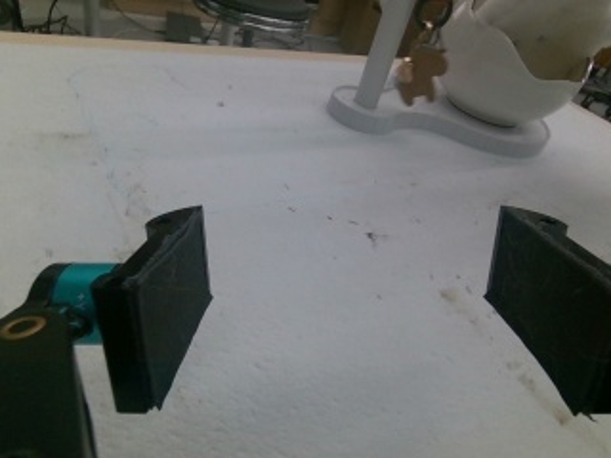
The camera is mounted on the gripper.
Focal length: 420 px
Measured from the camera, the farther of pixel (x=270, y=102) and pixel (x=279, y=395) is pixel (x=270, y=102).
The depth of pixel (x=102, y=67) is 305 mm.
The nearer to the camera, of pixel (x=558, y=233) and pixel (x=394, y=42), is pixel (x=558, y=233).
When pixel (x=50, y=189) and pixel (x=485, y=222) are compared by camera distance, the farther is pixel (x=485, y=222).
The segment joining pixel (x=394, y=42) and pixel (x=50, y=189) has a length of 250 mm.
